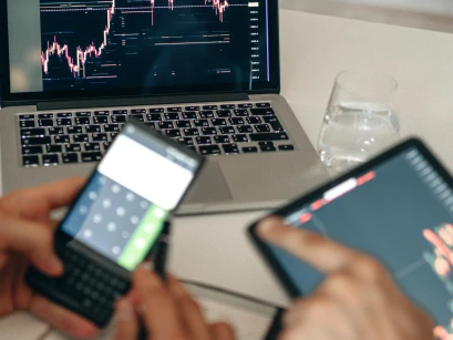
1. Estimate the distance between the camera and the drinking glass. Give it in feet.
The distance between the lens and the drinking glass is 4.0 feet.
2. Can I get the width of the drinking glass? Give it in feet.
The breadth of the drinking glass is about 0.2 feet.
3. Okay, and how long is the drinking glass? Give it in feet.
In real life, the drinking glass is about 0.3 feet long.
